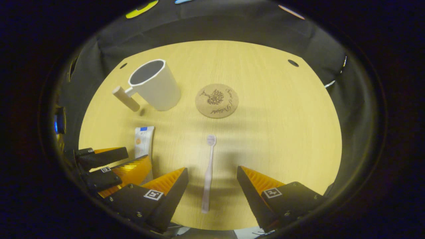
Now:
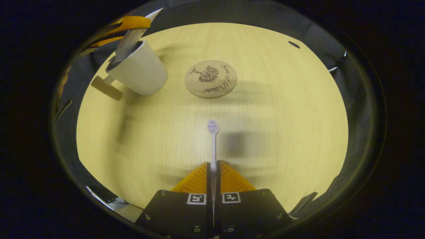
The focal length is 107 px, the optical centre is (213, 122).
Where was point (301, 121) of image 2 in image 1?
[292, 138]
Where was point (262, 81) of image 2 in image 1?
[259, 104]
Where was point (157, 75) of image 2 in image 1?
[172, 95]
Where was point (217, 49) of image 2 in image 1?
[223, 72]
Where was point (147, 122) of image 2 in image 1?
[161, 135]
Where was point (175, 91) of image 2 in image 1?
[186, 110]
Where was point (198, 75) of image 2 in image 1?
[207, 97]
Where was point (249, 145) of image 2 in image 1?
[245, 157]
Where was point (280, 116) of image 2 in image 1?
[272, 134]
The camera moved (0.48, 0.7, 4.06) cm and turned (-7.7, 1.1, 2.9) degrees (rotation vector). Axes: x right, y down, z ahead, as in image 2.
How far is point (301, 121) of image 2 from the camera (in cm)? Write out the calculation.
Match in image 1: (292, 138)
Lens distortion: too large to triangulate
Depth by eye ≈ 14.6 cm
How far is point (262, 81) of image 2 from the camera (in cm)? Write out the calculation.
Match in image 1: (259, 104)
Lens distortion: too large to triangulate
Depth by eye ≈ 16.7 cm
